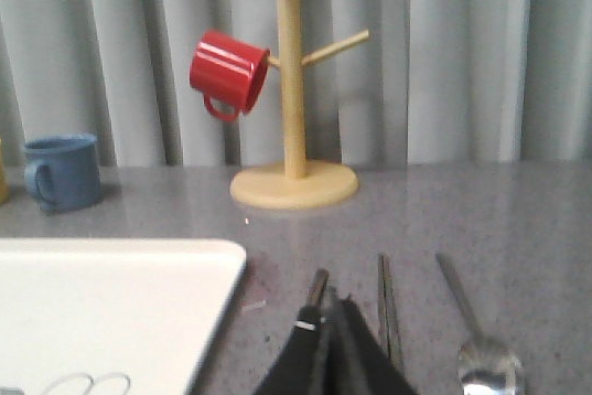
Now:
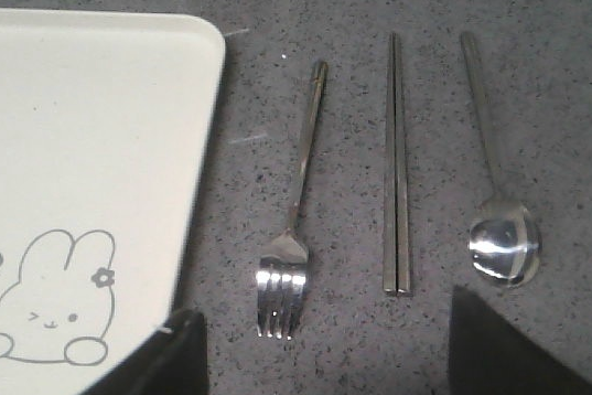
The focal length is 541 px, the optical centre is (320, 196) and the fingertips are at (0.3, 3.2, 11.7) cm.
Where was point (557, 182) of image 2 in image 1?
[533, 340]
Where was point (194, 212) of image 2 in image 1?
[206, 363]
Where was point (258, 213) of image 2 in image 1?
[263, 363]
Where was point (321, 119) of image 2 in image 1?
[322, 302]
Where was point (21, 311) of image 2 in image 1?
out of view
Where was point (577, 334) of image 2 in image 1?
out of view
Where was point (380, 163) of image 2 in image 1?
[374, 328]
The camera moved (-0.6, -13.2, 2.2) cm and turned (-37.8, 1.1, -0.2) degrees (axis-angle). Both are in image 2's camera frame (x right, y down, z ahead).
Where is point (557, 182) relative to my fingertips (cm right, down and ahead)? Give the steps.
Match in image 1: (533, 340)
Lens distortion: small
Corrected for the turn = (533, 340) rotated by (37.8, -1.1, 0.2) degrees = (531, -31)
Shift in y = -31 - 182 = -213 px
Pixels from centre = -31 - 196 = -227 px
Depth = (focal length * move down - pixels from centre * move ahead) / shift = (541 * (-13.2) - (-227) * 2.2) / (-213) = (-7141.2 - (-499.4)) / (-213) = -6641.8 / (-213) = 31.2 cm
Right of the camera ~ 13.5 cm
Down from the camera ~ -0.8 cm
From the fingertips = (right, down, depth) - fingertips = (13.5, -0.8, 31.2) - (0.3, 3.2, 11.7) = (13.2, -4.0, 19.5) cm
Between the fingers? no
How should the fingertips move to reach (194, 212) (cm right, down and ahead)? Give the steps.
Match in image 1: (206, 363)
Lens distortion: small
Corrected for the turn = (206, 363) rotated by (37.8, -1.1, 0.2) degrees = (192, -8)
Shift in y = -8 - 212 = -220 px
Pixels from centre = -8 - 196 = -204 px
Depth = (focal length * move down - pixels from centre * move ahead) / shift = (541 * (-13.2) - (-204) * 2.2) / (-220) = (-7141.2 - (-448.8)) / (-220) = -6692.4 / (-220) = 30.4 cm
Right of the camera = (x - centre x) * depth / focal length = (194 - 320) * 30.4 / 541 = -7.1 cm
Down from the camera = (y - centre y) * depth / focal length = (212 - 196) * 30.4 / 541 = 0.9 cm
From the fingertips = (right, down, depth) - fingertips = (-7.1, 0.9, 30.4) - (0.3, 3.2, 11.7) = (-7.4, -2.3, 18.7) cm
Between the fingers? no
